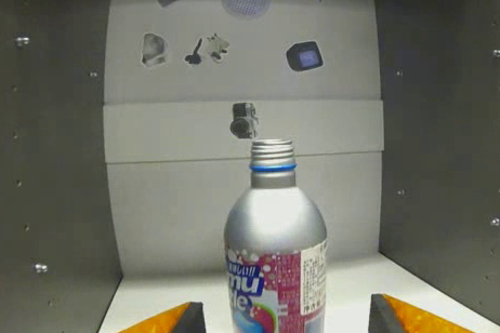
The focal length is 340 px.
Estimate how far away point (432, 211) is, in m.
0.34
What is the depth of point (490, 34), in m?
0.25
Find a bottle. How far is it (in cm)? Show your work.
Location: (274, 229)
Edge pixels: (226, 263), (325, 263)
Apparent size = 325 - 226 = 99 px
Physical size: about 5.7 cm
Distance = focal length * physical size / apparent size = 340 * 5.7 / 99 = 19.6 cm
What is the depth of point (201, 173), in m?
0.40
